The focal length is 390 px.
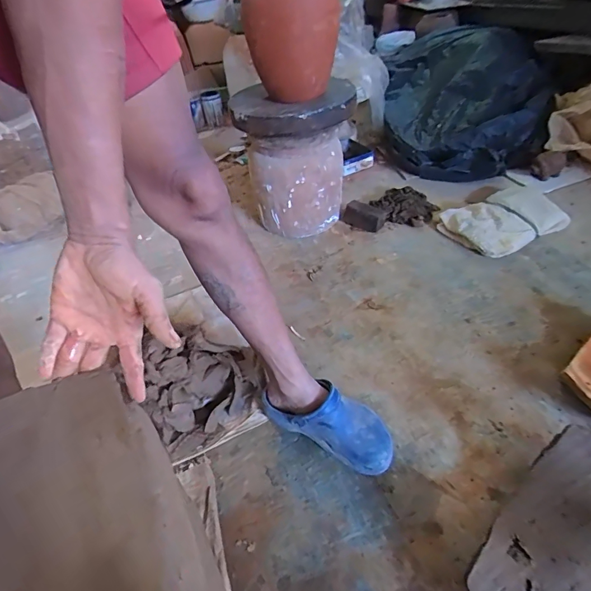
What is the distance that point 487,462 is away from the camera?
0.66m

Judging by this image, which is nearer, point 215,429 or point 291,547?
point 291,547

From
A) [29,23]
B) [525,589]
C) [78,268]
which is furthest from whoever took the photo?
[525,589]

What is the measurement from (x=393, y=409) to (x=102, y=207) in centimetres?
62.0

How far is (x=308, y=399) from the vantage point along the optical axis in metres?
0.68

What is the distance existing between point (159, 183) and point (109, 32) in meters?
0.17

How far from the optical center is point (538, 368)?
2.589 feet

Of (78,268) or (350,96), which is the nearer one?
(78,268)

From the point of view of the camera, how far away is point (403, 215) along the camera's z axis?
116.3cm

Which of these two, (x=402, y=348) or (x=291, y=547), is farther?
(x=402, y=348)

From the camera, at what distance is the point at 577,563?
50.6 cm

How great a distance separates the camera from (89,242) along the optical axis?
14.26 inches

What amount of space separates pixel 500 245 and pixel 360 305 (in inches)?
15.35

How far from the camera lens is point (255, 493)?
67.0 cm

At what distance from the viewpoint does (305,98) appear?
3.082 ft

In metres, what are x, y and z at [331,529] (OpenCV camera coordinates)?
(0.057, 0.373, 0.618)

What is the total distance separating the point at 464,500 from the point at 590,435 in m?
0.21

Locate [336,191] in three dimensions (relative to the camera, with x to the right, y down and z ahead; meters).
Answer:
(0.122, -0.313, 1.165)

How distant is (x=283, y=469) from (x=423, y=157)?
1.10 m

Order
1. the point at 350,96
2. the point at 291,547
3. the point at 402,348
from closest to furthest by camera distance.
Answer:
the point at 291,547 < the point at 402,348 < the point at 350,96

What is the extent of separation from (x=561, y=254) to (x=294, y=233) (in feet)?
2.31

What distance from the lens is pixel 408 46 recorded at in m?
1.92

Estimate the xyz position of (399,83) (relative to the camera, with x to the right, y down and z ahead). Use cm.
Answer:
(43.5, -88.9, 162.8)
